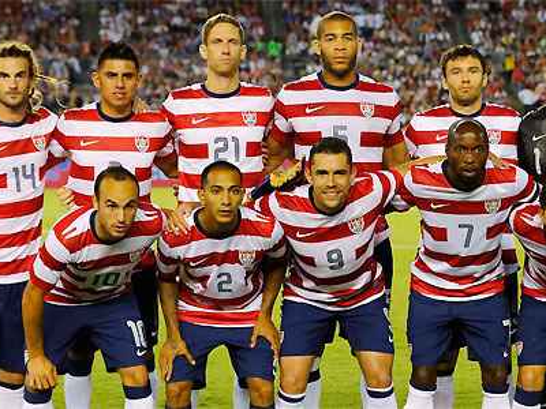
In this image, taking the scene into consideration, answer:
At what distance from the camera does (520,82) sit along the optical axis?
31.9 meters

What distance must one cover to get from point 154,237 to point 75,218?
1.34 feet

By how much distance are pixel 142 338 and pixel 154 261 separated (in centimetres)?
62

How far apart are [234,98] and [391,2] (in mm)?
30258

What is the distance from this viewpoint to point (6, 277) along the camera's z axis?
21.0 ft

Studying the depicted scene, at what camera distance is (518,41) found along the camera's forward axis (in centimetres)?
3416

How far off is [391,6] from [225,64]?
98.9ft

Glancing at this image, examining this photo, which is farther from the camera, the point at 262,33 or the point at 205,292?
the point at 262,33

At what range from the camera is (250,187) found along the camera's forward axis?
6.91 metres

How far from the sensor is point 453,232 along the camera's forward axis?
6.37m

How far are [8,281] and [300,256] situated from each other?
155 cm

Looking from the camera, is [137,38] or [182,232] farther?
[137,38]

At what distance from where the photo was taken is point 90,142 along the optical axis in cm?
657

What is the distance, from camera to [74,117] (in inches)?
262

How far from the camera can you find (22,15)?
35.9 meters

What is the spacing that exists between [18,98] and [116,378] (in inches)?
114

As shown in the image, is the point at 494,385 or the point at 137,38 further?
the point at 137,38

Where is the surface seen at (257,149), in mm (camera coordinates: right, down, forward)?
(-89, -315, 6887)

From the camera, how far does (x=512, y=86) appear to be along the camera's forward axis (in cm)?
3205

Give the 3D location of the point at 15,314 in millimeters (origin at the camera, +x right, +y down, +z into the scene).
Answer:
(-1367, 584, 6443)

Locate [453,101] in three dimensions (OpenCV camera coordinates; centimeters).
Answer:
(102, -58, 680)
